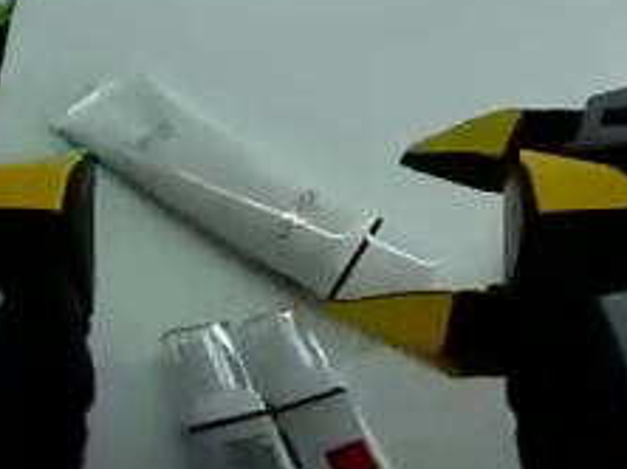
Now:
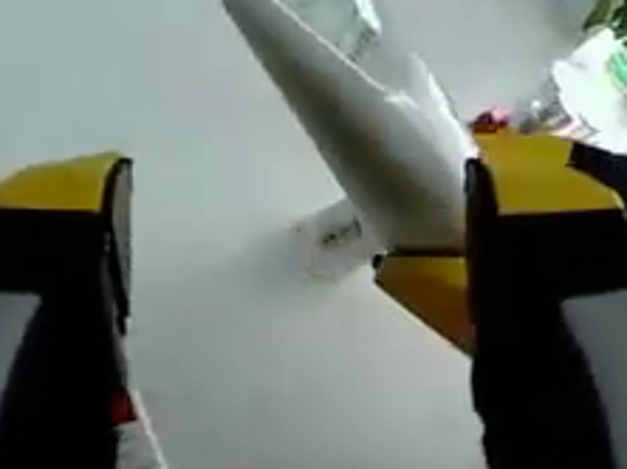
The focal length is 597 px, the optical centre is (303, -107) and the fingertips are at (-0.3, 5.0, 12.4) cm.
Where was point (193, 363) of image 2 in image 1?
[427, 403]
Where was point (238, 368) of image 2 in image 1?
[467, 404]
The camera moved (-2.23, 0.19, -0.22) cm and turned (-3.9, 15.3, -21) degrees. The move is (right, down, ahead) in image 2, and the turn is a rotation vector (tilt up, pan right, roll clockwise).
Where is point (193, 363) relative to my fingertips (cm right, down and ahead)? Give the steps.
Match in image 1: (427, 403)
Lens distortion: too large to triangulate
Depth ≈ 18.9 cm
Right of the camera ≈ -4.6 cm
Down from the camera ≈ 19.6 cm
From the fingertips = (right, down, depth) − fingertips = (-4.6, 19.6, 18.9) − (-0.3, 5.0, 12.4) = (-4.3, 14.6, 6.5) cm
Would the fingertips close on that exact spot? no
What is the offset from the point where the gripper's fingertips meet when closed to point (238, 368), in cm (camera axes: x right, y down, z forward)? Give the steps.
Match in image 1: (467, 404)
Lens distortion: too large to triangulate
Depth ≈ 19.9 cm
Right of the camera ≈ -2.9 cm
Down from the camera ≈ 20.8 cm
From the fingertips = (right, down, depth) − fingertips = (-2.9, 20.8, 19.9) − (-0.3, 5.0, 12.4) = (-2.6, 15.8, 7.5) cm
Would the fingertips close on that exact spot? no
